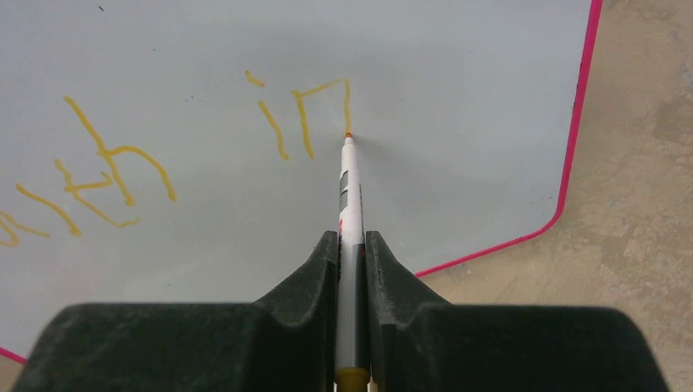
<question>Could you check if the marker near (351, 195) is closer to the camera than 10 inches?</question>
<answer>Yes.</answer>
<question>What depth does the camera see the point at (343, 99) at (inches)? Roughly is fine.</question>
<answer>Maybe 8 inches.</answer>
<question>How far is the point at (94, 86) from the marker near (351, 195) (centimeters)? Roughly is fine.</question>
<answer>The distance is about 13 centimeters.</answer>
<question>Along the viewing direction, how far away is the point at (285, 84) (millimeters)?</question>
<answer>It's 184 millimeters away.</answer>
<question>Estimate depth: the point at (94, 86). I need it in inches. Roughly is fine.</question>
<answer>Around 7 inches.</answer>
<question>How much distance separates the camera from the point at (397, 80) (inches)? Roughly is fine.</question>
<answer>I'd say 7 inches.</answer>
